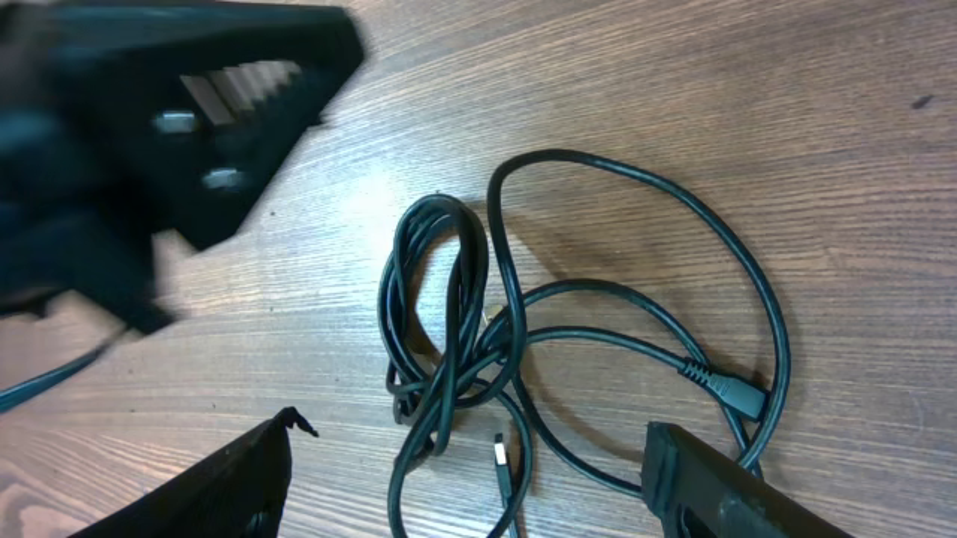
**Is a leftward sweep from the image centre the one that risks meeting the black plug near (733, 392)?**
No

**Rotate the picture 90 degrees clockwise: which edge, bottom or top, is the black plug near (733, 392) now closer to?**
Bottom

